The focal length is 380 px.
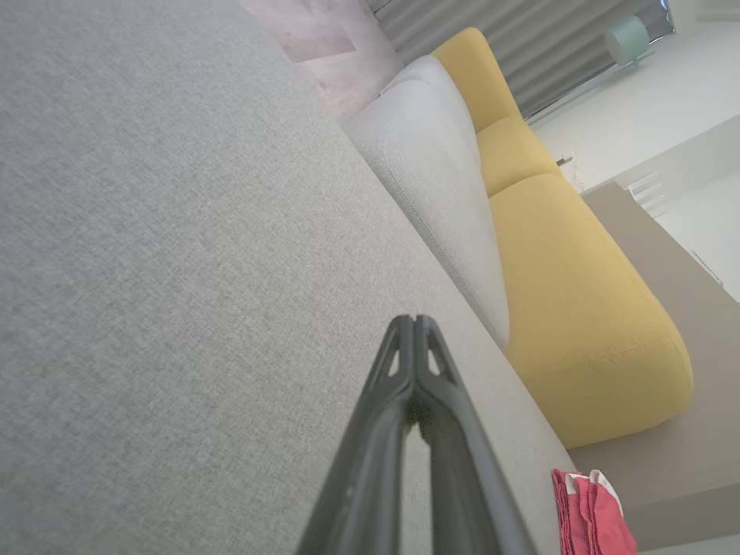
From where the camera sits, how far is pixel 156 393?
0.525 feet

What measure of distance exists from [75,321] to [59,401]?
0.029 meters

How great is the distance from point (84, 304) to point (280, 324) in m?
0.091

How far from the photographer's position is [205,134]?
0.236m

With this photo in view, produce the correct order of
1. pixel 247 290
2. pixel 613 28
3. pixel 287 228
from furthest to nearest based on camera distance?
pixel 613 28, pixel 287 228, pixel 247 290

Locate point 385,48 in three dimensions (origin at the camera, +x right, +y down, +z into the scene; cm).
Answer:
(11.4, -169.1, 272.4)

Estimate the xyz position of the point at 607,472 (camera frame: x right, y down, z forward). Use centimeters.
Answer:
(53.6, 44.3, 80.3)

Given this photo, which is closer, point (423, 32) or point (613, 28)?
point (613, 28)

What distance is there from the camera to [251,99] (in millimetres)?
297

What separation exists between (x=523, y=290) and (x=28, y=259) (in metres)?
1.017

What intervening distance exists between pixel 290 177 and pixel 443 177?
60.0 centimetres

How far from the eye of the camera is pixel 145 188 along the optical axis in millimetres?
188

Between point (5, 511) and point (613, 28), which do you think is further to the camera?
point (613, 28)

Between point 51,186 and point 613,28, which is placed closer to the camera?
point 51,186

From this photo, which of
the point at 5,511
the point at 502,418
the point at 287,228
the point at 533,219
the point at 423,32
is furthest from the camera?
the point at 423,32

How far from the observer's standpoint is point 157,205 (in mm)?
189

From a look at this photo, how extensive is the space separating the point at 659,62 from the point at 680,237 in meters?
1.808

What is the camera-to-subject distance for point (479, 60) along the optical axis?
7.632 ft

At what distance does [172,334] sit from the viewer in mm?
172

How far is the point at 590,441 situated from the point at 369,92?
1772mm

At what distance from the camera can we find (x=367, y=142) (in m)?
0.672

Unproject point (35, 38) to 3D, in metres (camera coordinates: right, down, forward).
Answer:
(-0.156, -0.111, 0.179)

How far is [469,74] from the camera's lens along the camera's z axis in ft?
7.798
